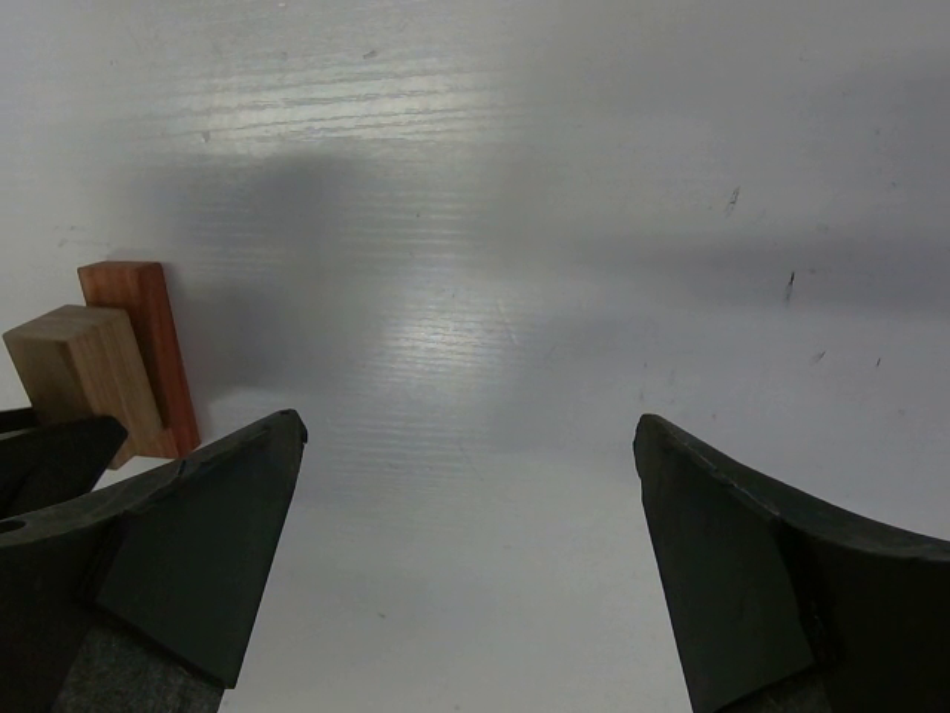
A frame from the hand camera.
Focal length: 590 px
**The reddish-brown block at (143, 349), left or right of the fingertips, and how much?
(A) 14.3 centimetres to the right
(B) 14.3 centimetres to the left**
(B) 14.3 centimetres to the left

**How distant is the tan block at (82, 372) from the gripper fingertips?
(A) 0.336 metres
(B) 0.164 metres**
(B) 0.164 metres

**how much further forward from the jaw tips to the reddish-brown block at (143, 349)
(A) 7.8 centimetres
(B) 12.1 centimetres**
(A) 7.8 centimetres

